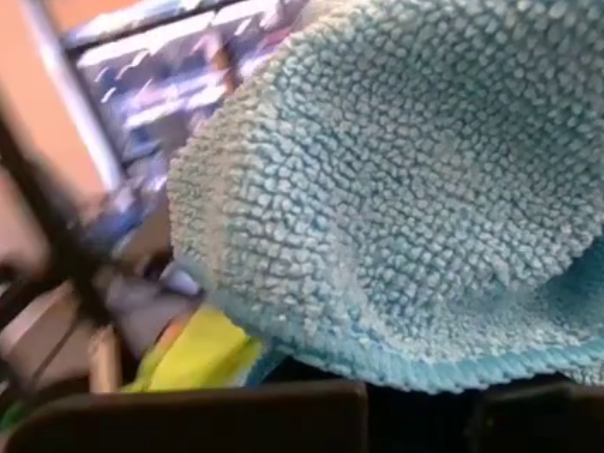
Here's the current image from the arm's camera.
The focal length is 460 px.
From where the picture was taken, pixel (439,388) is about 0.063 metres away.
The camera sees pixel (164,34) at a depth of 3.349 metres.
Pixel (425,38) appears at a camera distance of 0.068 metres.
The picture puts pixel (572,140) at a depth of 0.068 metres.
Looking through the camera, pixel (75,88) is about 3.440 metres away.
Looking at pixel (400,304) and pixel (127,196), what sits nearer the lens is pixel (400,304).
